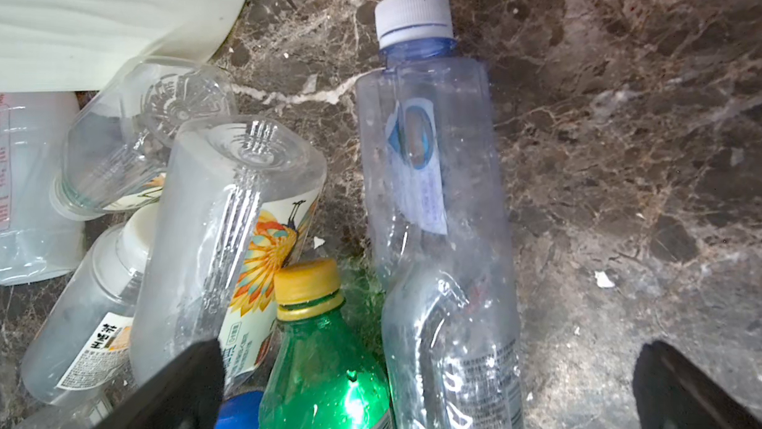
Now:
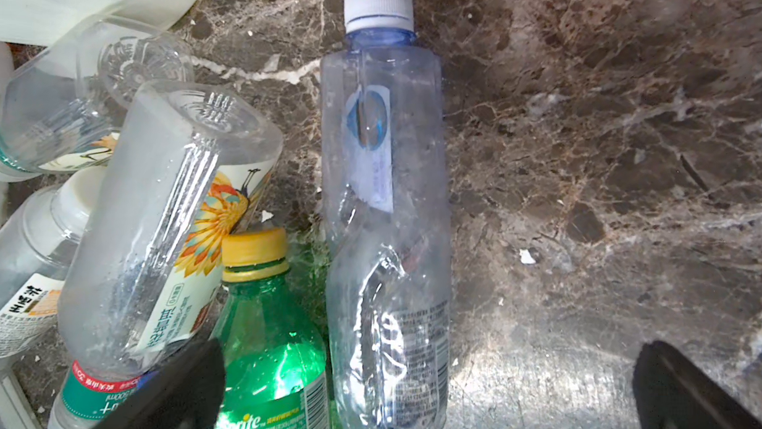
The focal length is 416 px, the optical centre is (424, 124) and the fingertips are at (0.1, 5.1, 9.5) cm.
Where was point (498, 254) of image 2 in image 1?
[570, 278]
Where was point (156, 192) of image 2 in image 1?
[203, 234]
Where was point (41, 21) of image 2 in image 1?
[87, 69]
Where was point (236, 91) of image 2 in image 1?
[278, 117]
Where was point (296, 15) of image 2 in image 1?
[329, 31]
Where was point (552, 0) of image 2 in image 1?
out of view
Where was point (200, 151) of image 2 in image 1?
[242, 190]
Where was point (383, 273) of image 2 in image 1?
[443, 302]
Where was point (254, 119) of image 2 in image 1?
[295, 147]
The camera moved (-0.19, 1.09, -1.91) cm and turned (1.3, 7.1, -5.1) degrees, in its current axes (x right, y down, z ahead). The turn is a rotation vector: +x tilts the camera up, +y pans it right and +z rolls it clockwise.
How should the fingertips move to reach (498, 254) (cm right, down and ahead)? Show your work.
In image 1: (570, 278)
Lens distortion: small
Corrected for the turn = (570, 278) rotated by (-1.3, -7.1, 5.1) degrees = (501, 293)
Parallax in y = 293 - 254 = 39 px
Pixels from centre = 293 - 124 = 169 px
Depth = (focal length * move down - pixels from centre * move ahead) / parallax = (416 * 1.09 - 169 * (-1.91)) / 39 = (453.44 - (-322.79)) / 39 = 776.23 / 39 = 19.9 cm
Right of the camera: about 3.5 cm
Down from the camera: about 5.8 cm
Offset = (right, down, depth) - fingertips = (3.5, 5.8, 19.9) - (0.1, 5.1, 9.5) = (3.4, 0.7, 10.4) cm
Between the fingers? no
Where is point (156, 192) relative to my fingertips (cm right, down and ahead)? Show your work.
In image 1: (203, 234)
Lens distortion: small
Corrected for the turn = (203, 234) rotated by (-1.3, -7.1, 5.1) degrees = (120, 229)
Parallax in y = 229 - 192 = 37 px
Pixels from centre = 229 - 124 = 105 px
Depth = (focal length * move down - pixels from centre * move ahead) / parallax = (416 * 1.09 - 105 * (-1.91)) / 37 = (453.44 - (-200.55)) / 37 = 653.99 / 37 = 17.7 cm
Right of the camera: about -11.4 cm
Down from the camera: about 2.7 cm
Offset = (right, down, depth) - fingertips = (-11.4, 2.7, 17.7) - (0.1, 5.1, 9.5) = (-11.5, -2.4, 8.2) cm
Between the fingers? no
